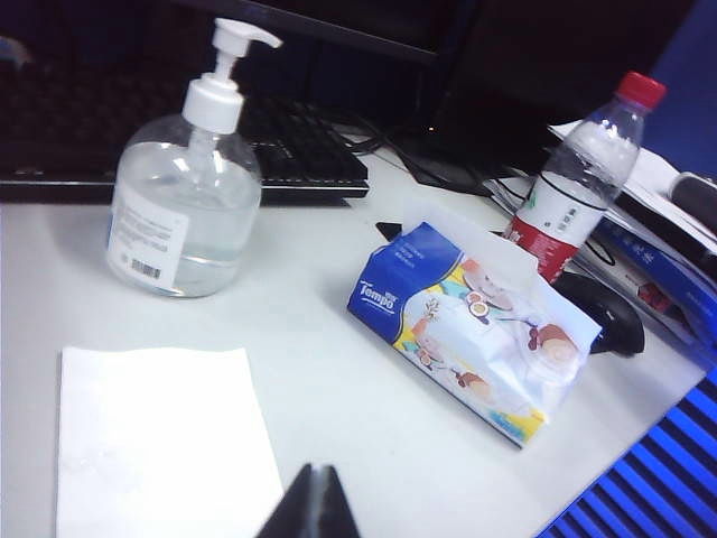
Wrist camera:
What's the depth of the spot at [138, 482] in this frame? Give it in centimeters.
23cm

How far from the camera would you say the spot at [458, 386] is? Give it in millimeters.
345mm

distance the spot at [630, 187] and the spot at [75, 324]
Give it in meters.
0.58m

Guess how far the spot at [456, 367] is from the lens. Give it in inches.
13in

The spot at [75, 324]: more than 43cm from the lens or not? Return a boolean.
false

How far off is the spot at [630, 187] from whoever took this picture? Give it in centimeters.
60cm

